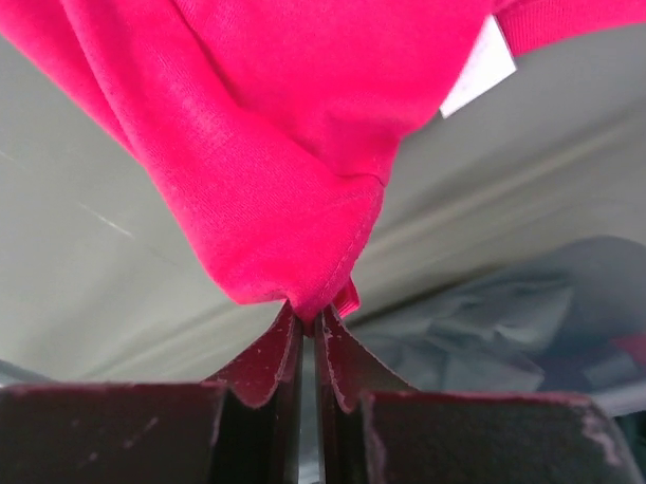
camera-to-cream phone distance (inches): Not found
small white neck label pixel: x=479, y=69
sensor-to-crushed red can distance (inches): Not visible
